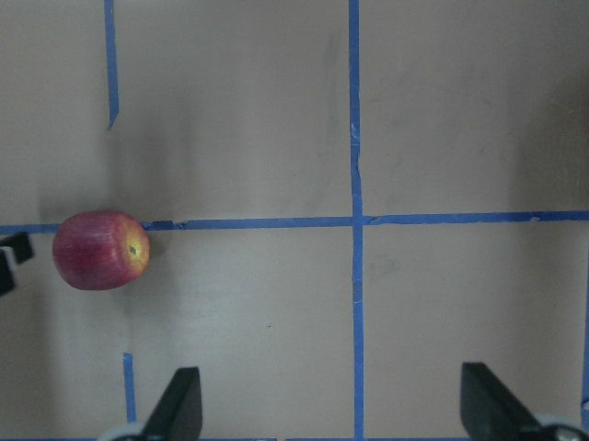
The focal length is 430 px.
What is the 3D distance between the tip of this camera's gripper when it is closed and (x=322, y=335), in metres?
0.30

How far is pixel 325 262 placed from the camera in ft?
1.45

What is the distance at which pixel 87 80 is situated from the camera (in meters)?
0.43

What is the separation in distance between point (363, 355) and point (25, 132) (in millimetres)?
421

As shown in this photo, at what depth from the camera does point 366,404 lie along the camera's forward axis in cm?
45.6

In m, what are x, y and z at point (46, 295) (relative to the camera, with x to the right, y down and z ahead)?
(-0.268, 0.080, 0.458)

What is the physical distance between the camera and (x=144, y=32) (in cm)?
42.6

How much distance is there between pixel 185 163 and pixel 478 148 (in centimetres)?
29.4

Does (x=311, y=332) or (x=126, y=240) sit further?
(x=311, y=332)

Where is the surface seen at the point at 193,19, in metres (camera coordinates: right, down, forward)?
(-0.102, -0.199, 0.423)

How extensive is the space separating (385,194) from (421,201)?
0.124ft

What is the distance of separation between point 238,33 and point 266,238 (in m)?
0.21

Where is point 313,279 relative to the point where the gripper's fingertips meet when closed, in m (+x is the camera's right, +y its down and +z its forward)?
(0.006, 0.004, 0.284)

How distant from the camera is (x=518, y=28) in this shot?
412 millimetres

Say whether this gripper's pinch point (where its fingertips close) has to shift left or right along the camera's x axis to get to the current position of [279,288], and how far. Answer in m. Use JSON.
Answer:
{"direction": "left", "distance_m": 0.030}

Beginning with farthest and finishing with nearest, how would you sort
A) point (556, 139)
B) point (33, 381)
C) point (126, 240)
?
1. point (33, 381)
2. point (556, 139)
3. point (126, 240)

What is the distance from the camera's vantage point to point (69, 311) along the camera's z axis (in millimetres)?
459

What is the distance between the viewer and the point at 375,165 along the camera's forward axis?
1.413 ft

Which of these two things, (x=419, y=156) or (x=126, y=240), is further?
(x=419, y=156)

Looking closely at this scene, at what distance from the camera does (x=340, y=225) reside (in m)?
0.44

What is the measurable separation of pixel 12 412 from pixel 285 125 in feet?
1.44

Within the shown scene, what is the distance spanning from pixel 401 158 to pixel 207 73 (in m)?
0.21

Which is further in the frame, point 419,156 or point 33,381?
point 33,381

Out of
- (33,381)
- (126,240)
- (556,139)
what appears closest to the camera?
(126,240)

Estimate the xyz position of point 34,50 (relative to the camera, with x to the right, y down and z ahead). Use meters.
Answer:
(-0.266, -0.173, 0.432)

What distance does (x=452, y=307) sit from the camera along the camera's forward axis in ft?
1.45

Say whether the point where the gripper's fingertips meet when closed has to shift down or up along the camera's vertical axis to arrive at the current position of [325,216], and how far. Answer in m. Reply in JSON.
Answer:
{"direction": "up", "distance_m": 0.062}
